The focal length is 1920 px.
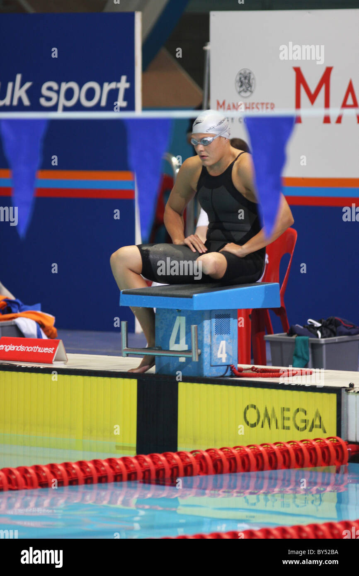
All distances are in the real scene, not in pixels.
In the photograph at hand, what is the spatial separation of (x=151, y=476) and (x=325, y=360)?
4001mm

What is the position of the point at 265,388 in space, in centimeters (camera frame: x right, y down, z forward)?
(36, 42, 795)

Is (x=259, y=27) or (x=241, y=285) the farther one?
(x=259, y=27)

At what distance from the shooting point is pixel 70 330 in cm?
1620

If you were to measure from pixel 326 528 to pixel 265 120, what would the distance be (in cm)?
847

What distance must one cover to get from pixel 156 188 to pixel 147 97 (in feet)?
13.0

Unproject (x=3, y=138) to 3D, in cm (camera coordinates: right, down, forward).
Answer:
(-153, -130, 1666)

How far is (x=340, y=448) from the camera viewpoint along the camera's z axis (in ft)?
24.9

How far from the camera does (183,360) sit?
8391mm

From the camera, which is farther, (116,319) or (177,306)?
(116,319)

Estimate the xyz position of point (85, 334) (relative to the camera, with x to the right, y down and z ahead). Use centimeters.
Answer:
(-76, 38, 1555)

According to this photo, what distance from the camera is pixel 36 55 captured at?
16047 millimetres

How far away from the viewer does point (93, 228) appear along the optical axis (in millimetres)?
15969

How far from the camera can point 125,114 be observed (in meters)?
15.0

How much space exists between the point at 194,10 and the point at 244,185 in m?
15.2

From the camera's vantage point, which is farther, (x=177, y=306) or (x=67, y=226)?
(x=67, y=226)

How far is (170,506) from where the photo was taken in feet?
21.5

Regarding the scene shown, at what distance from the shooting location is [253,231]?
332 inches

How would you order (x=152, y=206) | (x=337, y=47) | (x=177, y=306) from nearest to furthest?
1. (x=177, y=306)
2. (x=337, y=47)
3. (x=152, y=206)

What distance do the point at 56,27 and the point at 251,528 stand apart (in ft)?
34.2

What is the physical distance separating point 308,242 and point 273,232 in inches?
261

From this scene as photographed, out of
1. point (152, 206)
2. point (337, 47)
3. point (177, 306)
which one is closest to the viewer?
point (177, 306)

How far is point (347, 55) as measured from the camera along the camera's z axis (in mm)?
13945
